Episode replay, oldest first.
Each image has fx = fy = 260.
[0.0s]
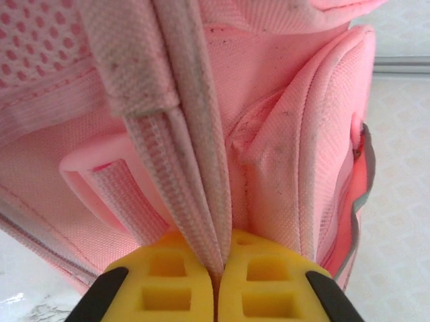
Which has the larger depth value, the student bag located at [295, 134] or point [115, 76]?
The student bag located at [295, 134]
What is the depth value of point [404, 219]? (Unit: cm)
54.1 cm
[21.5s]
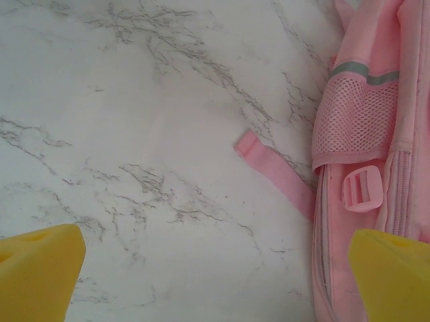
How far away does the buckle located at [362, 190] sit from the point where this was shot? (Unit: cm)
20.0 cm
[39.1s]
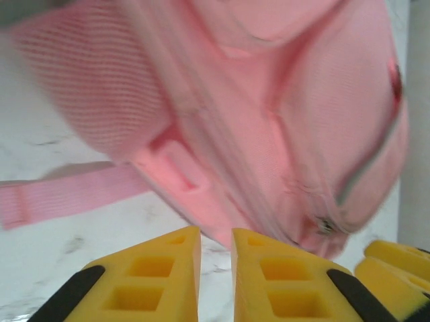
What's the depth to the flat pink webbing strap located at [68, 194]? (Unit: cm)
17.4 cm
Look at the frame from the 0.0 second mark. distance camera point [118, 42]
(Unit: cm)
4.9 cm
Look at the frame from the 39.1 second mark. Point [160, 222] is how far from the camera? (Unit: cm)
21.7 cm
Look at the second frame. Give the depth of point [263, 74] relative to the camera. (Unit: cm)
26.3 cm
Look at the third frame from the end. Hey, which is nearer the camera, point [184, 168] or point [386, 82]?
Point [184, 168]
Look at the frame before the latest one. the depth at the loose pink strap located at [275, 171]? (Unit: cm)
25.0 cm
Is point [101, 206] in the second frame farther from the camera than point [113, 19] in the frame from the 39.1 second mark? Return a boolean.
True
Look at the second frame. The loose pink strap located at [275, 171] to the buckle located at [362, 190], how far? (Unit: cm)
7.6 cm
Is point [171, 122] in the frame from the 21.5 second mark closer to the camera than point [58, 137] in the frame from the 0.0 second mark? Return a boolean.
False
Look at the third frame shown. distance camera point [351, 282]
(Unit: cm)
5.9 cm
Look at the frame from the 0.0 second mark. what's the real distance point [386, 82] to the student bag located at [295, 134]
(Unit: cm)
67.6 cm
